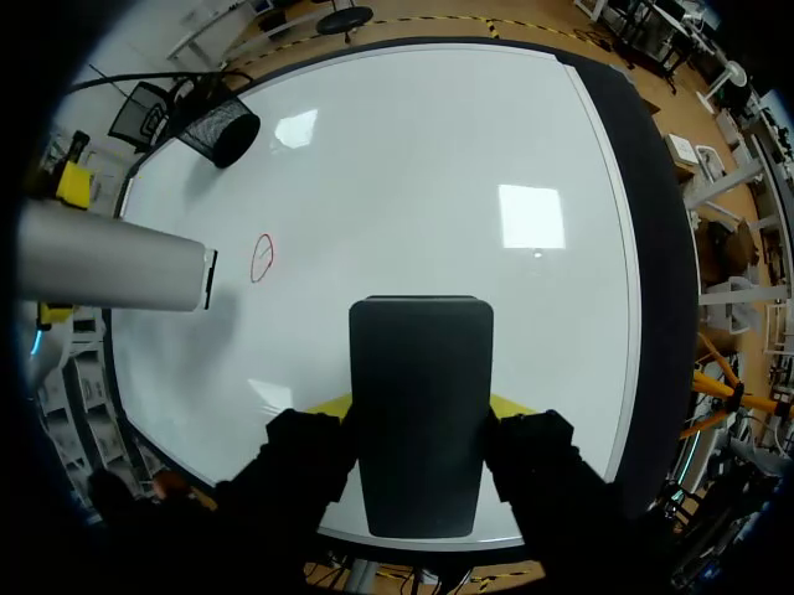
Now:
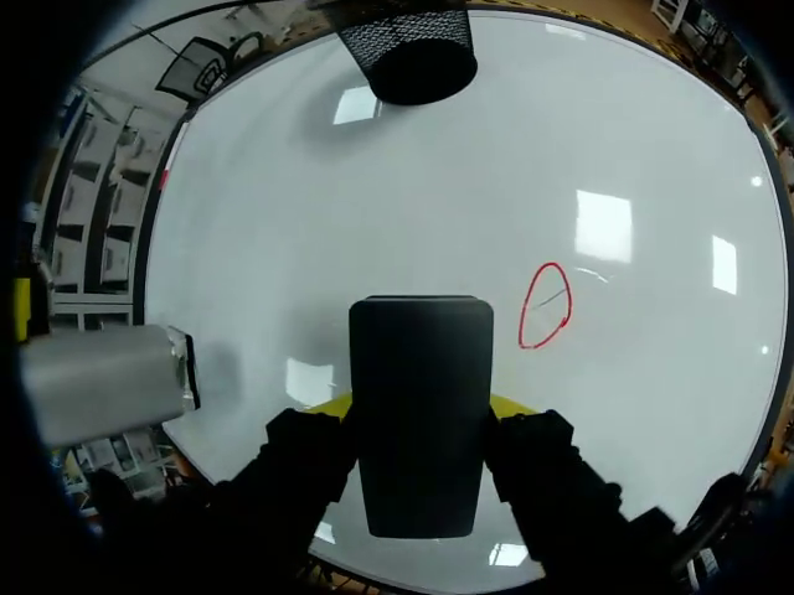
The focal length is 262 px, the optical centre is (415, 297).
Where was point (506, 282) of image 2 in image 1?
[246, 250]
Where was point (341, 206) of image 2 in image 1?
[196, 230]
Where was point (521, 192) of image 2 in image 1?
[256, 202]
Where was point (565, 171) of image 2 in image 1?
[279, 181]
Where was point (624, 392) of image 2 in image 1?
[316, 303]
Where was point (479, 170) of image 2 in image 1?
[242, 197]
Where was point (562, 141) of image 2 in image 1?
[283, 163]
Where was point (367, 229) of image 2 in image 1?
[204, 240]
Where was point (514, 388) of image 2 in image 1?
[252, 306]
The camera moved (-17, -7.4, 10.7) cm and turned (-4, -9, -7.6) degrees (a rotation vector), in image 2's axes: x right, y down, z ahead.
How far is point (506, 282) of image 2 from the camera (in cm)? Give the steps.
Same point in image 1: (246, 250)
Lens distortion: too large to triangulate
Estimated depth ≈ 12.9 cm
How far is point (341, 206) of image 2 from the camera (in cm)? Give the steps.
Same point in image 1: (196, 230)
Lens distortion: too large to triangulate
Estimated depth ≈ 15.5 cm
